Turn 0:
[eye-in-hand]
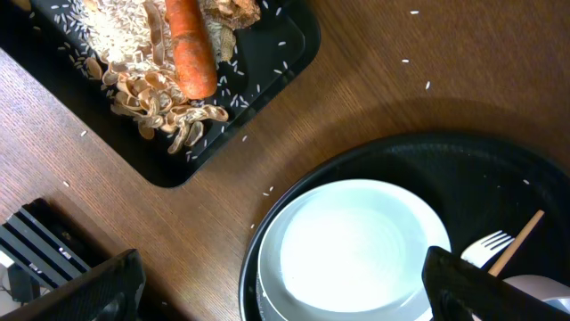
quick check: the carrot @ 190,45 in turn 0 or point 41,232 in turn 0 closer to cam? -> the carrot @ 190,45 in turn 0
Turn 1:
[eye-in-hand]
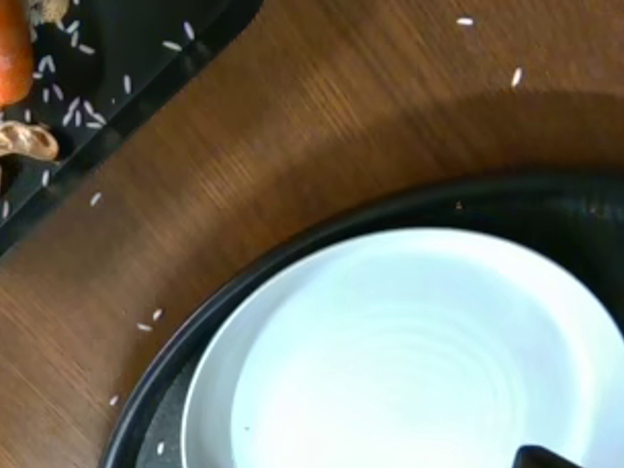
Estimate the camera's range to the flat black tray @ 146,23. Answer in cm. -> 24.6 centimetres
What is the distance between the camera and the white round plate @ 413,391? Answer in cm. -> 29.8 centimetres
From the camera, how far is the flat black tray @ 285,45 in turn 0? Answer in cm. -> 24.6 centimetres
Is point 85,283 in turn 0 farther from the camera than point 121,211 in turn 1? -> no
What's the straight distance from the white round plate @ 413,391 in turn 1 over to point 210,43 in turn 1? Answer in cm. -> 16.9 centimetres
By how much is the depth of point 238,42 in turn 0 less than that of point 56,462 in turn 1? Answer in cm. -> 4.3 centimetres
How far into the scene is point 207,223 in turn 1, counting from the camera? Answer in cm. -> 27.2 centimetres
